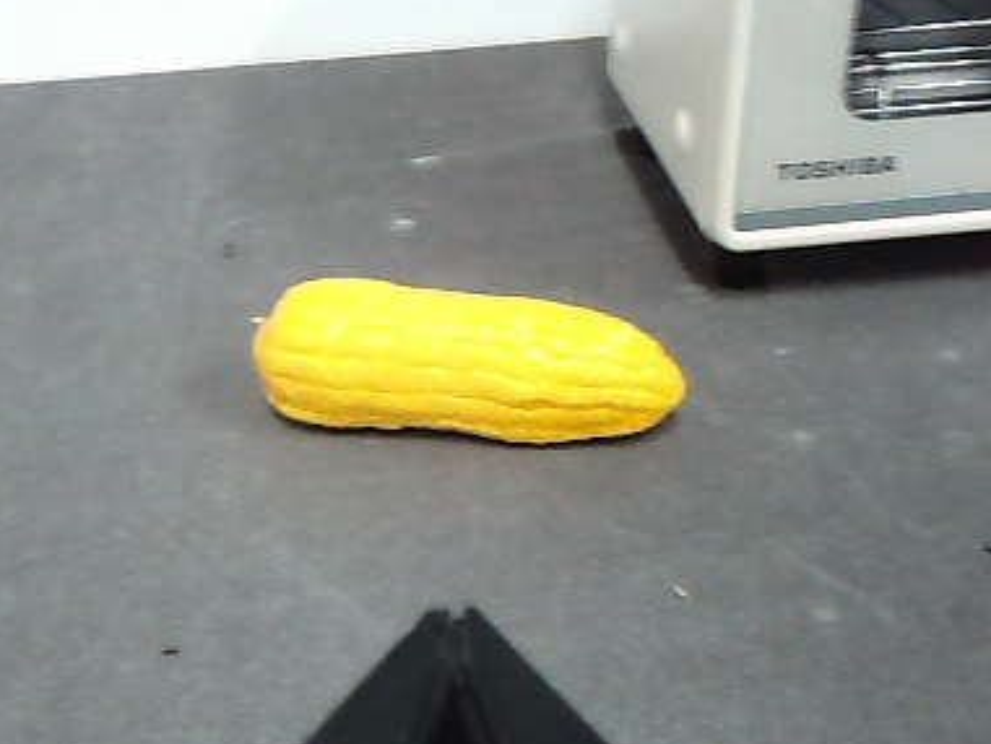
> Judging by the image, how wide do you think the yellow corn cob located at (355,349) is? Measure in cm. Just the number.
4.2
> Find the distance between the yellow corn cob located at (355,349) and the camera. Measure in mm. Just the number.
359
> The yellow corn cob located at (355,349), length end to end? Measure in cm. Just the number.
13.4
